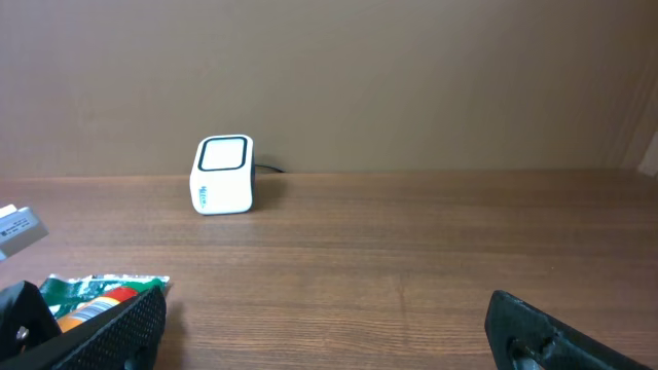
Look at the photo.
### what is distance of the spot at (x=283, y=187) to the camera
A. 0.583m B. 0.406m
A.

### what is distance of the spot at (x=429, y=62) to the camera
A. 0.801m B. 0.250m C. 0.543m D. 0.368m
C.

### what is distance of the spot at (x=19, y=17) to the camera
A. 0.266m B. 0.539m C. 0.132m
B.

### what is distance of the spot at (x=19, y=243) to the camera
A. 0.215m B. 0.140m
A.

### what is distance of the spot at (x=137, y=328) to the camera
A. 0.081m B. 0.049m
A.

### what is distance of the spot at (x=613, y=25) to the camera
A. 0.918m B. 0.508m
B.

